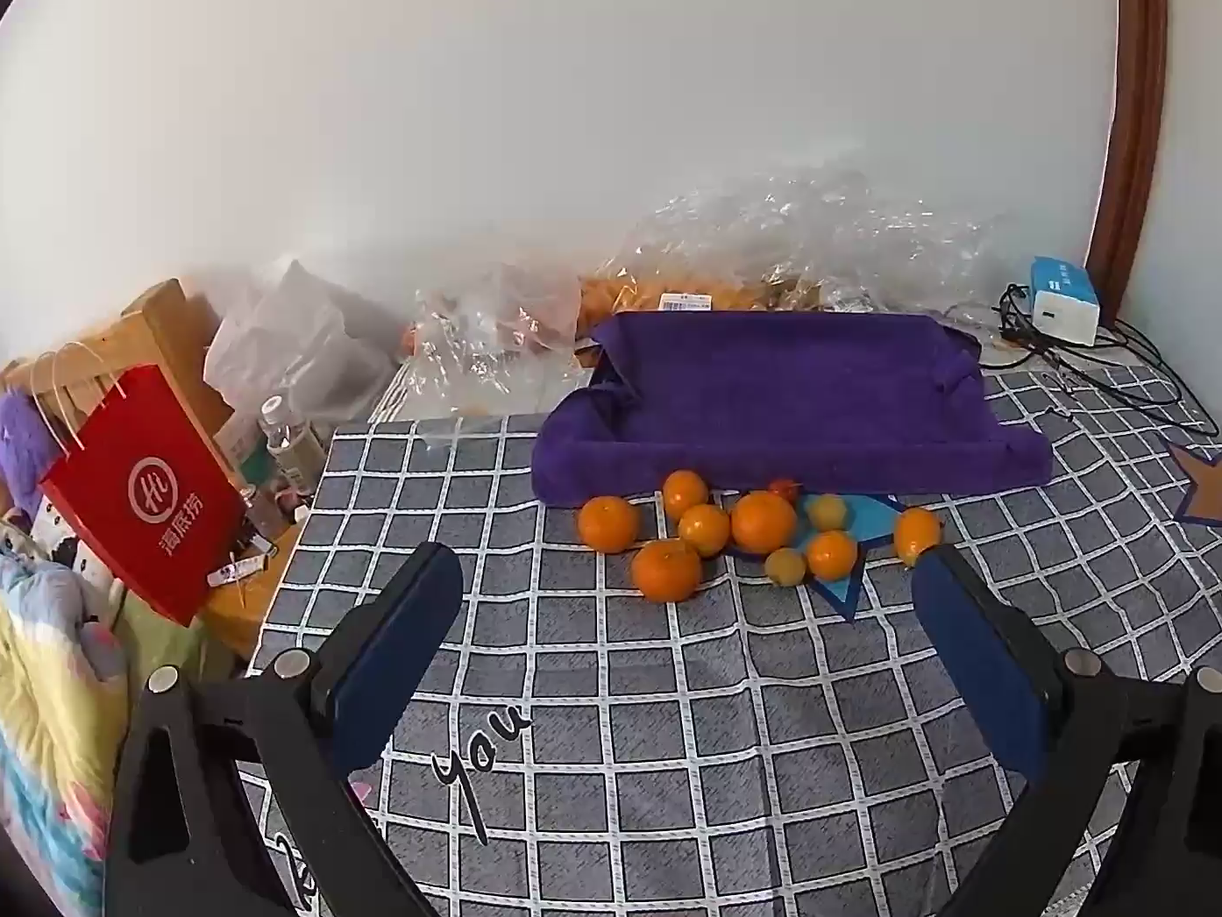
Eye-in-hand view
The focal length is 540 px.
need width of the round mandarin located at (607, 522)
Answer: Around 40 millimeters
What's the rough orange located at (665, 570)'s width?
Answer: Around 41 millimeters
